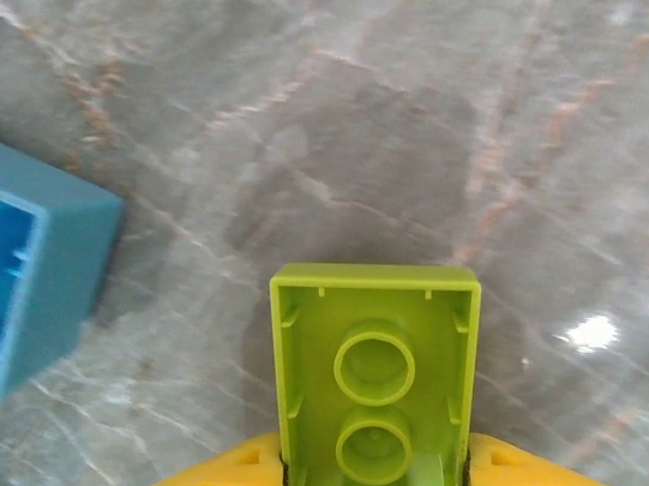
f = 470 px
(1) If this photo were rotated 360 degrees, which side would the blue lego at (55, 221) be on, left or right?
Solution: left
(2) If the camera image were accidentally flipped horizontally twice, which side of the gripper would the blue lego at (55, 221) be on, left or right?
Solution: left
